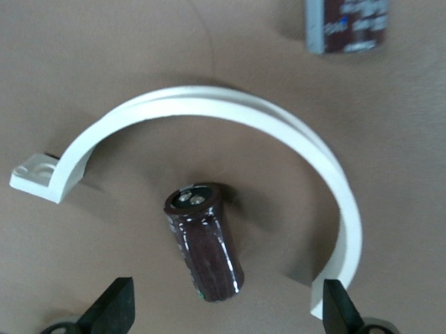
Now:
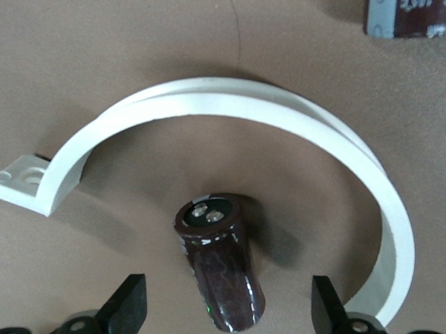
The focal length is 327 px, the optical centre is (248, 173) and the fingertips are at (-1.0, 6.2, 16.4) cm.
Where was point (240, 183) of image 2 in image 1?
[219, 173]
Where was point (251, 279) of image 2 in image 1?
[230, 254]
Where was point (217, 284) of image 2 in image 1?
[201, 258]
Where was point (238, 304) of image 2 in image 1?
[219, 275]
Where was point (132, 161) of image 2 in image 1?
[127, 157]
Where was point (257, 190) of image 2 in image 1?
[234, 178]
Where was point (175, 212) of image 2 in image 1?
[165, 198]
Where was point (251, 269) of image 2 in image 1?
[230, 245]
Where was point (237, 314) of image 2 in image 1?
[219, 284]
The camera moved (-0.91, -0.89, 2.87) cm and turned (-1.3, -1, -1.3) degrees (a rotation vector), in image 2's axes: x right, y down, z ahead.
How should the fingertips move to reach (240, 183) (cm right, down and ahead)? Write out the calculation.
Same point in image 1: (219, 173)
Lens distortion: small
Corrected for the turn = (219, 173) rotated by (1.3, 1, 1.3) degrees = (225, 165)
Shift in y = 165 - 183 = -18 px
Pixels from centre = 165 - 173 = -8 px
Depth = (focal length * move down - pixels from centre * move ahead) / shift = (327 * (-0.89) - (-8) * 2.87) / (-18) = (-291.03 - (-22.96)) / (-18) = -268.07 / (-18) = 14.9 cm
Right of the camera = (x - centre x) * depth / focal length = (240 - 248) * 14.9 / 327 = -0.4 cm
Down from the camera = (y - centre y) * depth / focal length = (183 - 173) * 14.9 / 327 = 0.5 cm
Offset = (right, down, depth) - fingertips = (-0.4, 0.5, 14.9) - (-1.0, 6.2, 16.4) = (0.6, -5.7, -1.5) cm
If I closed now, would that point be between the fingertips? no
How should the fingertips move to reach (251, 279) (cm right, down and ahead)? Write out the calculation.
Same point in image 1: (230, 254)
Lens distortion: small
Corrected for the turn = (230, 254) rotated by (1.3, 1, 1.3) degrees = (234, 246)
Shift in y = 246 - 279 = -33 px
Pixels from centre = 246 - 173 = 73 px
Depth = (focal length * move down - pixels from centre * move ahead) / shift = (327 * (-0.89) - 73 * 2.87) / (-33) = (-291.03 - 209.51) / (-33) = -500.54 / (-33) = 15.2 cm
Right of the camera = (x - centre x) * depth / focal length = (251 - 248) * 15.2 / 327 = 0.1 cm
Down from the camera = (y - centre y) * depth / focal length = (279 - 173) * 15.2 / 327 = 4.9 cm
Offset = (right, down, depth) - fingertips = (0.1, 4.9, 15.2) - (-1.0, 6.2, 16.4) = (1.1, -1.3, -1.2) cm
If I closed now, would that point be between the fingertips? maybe
